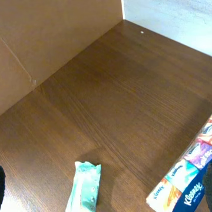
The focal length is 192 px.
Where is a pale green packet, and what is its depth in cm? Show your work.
Position in the image: (83, 185)
Edge pixels: (73, 186), (98, 189)
Size in the image = sqrt((98 - 73)**2 + (189 - 186)**2) = 25 px
Real size ~ 5.3 cm
Distance = focal length * real size / size in the image = 192 * 5.3 / 25 = 40.7 cm
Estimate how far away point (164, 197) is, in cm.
34.0
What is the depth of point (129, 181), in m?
0.418
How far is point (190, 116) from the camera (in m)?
0.477
